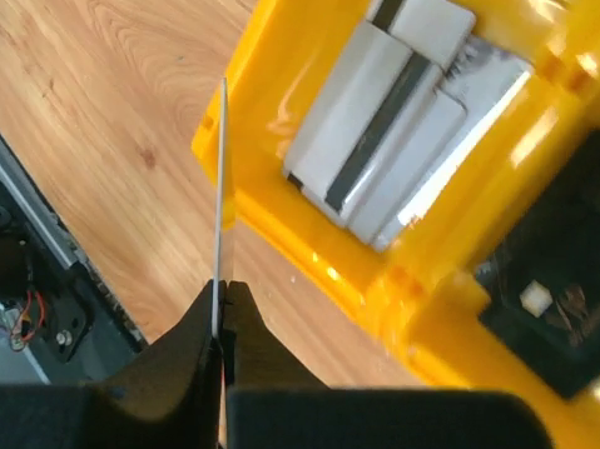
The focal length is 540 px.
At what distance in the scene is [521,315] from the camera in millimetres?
256

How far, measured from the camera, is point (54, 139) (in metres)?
0.442

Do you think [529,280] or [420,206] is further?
[420,206]

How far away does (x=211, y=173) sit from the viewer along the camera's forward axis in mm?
279

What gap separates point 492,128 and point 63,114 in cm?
36.3

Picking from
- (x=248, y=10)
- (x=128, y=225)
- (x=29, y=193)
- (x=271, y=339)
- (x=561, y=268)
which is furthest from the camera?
(x=29, y=193)

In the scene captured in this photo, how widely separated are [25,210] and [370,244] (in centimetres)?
34.5

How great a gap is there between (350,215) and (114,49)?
0.228 metres

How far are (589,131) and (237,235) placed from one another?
20.3 centimetres

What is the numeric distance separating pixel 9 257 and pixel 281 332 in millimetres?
264

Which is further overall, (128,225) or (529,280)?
(128,225)

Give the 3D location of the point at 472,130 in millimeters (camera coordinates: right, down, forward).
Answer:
(80, -44, 259)

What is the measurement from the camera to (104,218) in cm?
42.0

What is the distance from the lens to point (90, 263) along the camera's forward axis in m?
0.441

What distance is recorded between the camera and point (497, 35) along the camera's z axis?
25.2 centimetres

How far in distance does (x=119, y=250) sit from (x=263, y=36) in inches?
9.63

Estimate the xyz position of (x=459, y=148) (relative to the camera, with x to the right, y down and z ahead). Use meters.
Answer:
(0.075, -0.036, 0.263)

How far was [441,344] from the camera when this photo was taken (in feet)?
0.826

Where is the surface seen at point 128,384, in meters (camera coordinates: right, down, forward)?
(-0.025, 0.023, 0.075)

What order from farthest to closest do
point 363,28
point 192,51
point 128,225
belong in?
point 128,225 > point 192,51 > point 363,28

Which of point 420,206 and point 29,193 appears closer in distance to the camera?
point 420,206

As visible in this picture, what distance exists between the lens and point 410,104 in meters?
0.269

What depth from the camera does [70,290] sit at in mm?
444
